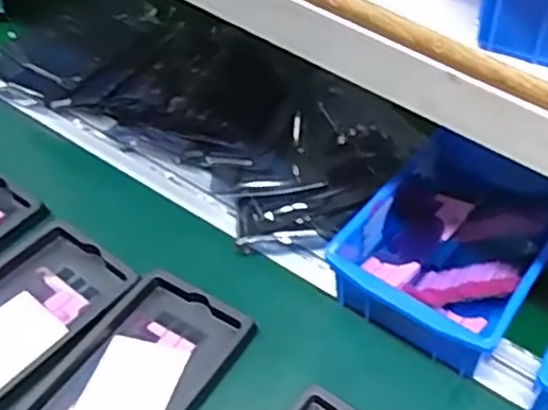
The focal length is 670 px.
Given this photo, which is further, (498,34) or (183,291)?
(183,291)

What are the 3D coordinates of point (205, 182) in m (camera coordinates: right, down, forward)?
(-0.053, -0.018, 0.588)

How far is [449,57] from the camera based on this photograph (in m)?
0.34

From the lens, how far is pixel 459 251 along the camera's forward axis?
0.48 meters

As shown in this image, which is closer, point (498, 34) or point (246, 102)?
point (498, 34)

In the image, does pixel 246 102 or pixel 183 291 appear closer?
pixel 183 291

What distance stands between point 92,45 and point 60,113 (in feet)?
0.32

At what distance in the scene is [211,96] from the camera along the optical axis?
610 mm

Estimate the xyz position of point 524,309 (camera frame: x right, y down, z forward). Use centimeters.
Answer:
(19.0, 8.0, 48.2)

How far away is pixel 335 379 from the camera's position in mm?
475

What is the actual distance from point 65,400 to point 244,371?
0.383 feet

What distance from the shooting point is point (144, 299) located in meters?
0.52

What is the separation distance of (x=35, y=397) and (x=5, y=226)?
0.497ft

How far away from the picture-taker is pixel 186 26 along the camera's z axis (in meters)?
0.69

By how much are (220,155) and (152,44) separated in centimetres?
16.2

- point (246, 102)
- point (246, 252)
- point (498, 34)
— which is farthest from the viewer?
point (246, 102)

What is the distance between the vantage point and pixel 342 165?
56.7cm

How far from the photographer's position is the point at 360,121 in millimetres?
590

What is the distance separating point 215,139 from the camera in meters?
0.59

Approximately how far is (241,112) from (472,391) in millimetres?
309

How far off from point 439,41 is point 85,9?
503mm

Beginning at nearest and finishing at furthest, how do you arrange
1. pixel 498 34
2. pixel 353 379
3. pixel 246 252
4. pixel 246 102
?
pixel 498 34 → pixel 353 379 → pixel 246 252 → pixel 246 102

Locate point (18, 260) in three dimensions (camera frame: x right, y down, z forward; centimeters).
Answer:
(-18.4, 4.4, 54.7)
